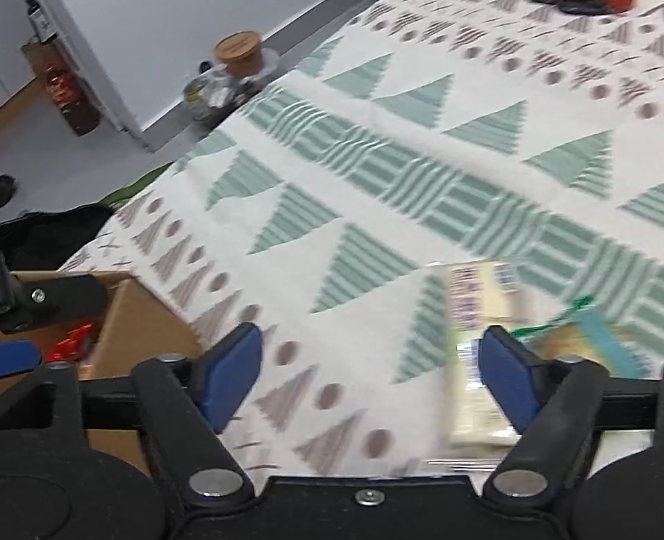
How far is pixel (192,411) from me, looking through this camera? About 7.8cm
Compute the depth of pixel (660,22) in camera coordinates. About 39.5cm
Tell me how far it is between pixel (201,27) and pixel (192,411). About 148.0cm
